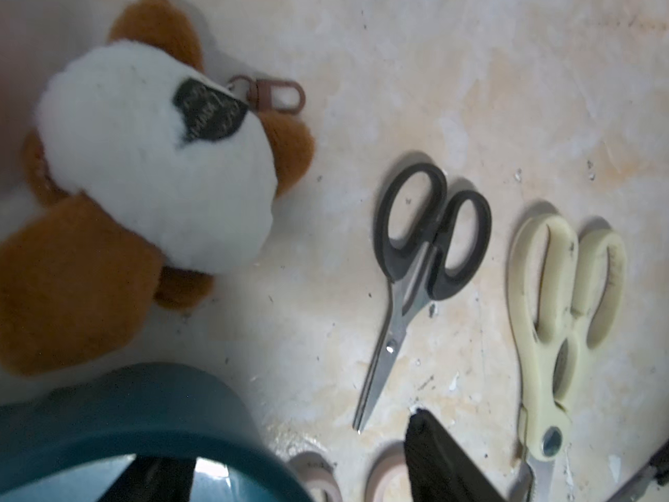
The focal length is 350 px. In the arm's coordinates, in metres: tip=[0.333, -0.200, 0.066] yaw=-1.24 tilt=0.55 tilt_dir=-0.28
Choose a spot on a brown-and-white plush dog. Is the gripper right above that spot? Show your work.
Brown-and-white plush dog: at (148, 171)
Going straight down, the gripper lands at: (266, 358)
Offset right in the image ≈ -0.040 m
Offset up in the image ≈ 0.066 m
Image right, in the arm's axes = (cos(yaw), sin(yaw)) = (cos(-1.24), sin(-1.24)) = (0.325, -0.946)
Image up, in the arm's axes = (-sin(yaw), cos(yaw)) = (0.946, 0.325)
Move = offset right × image right + offset up × image up = -0.040 × (0.325, -0.946) + 0.066 × (0.946, 0.325) = (0.049, 0.059) m
Goal = tip + move = (0.333, -0.200) + (0.049, 0.059) = (0.382, -0.141) m
Length of the move = √(0.049² + 0.059²) = 0.077 m
Lined up (within 0.02 m)? 0.077 ≥ 0.02, so no
